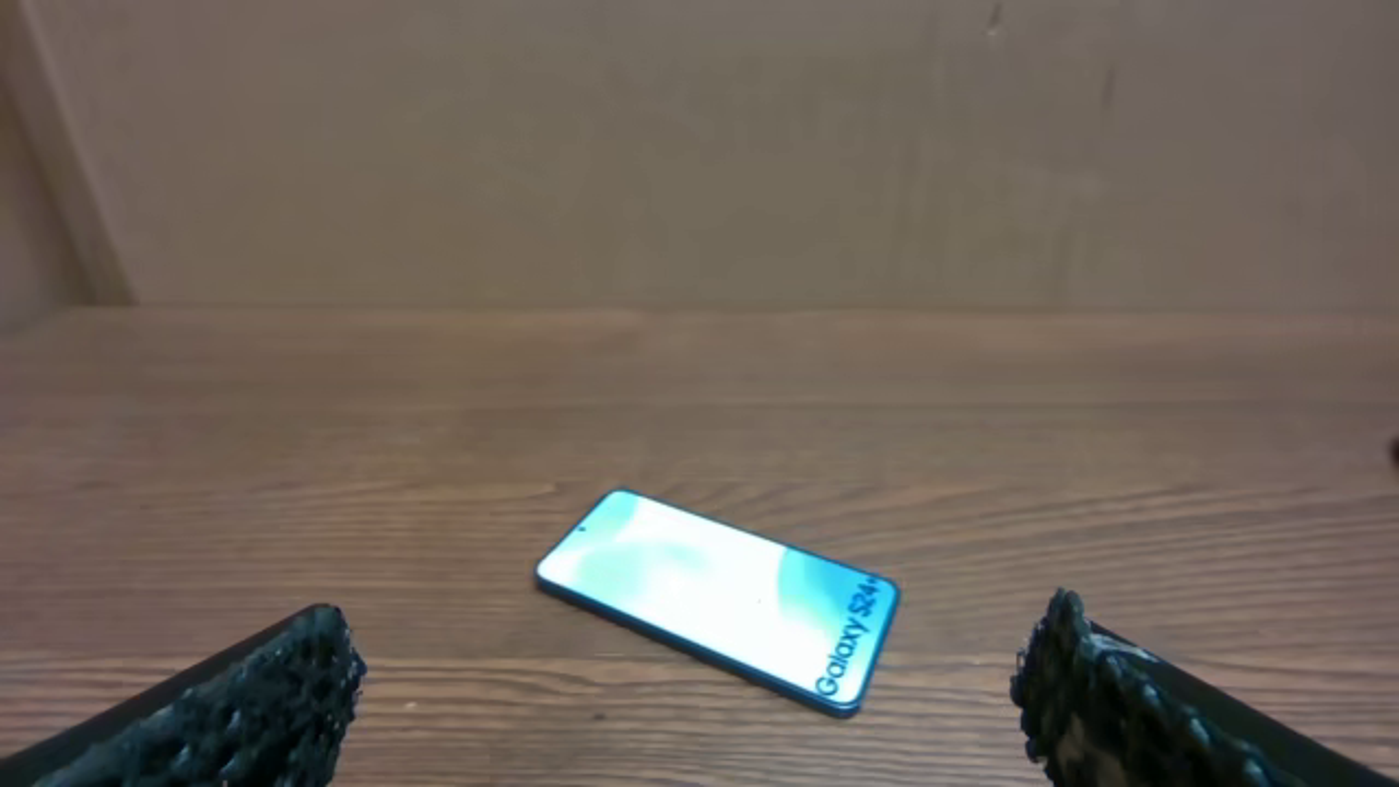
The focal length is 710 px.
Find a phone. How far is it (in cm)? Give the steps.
Position in the image: (770, 611)
Endpoints: (565, 536), (878, 654)
Apparent size = √((878 - 565)² + (654 - 536)²) = 335 px
True size ≈ 15.5 cm
Depth = focal length × true size / apparent size = 710 × 15.5 / 335 = 32.9 cm
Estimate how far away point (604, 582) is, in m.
0.326
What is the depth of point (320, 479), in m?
0.406
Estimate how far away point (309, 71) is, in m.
0.534
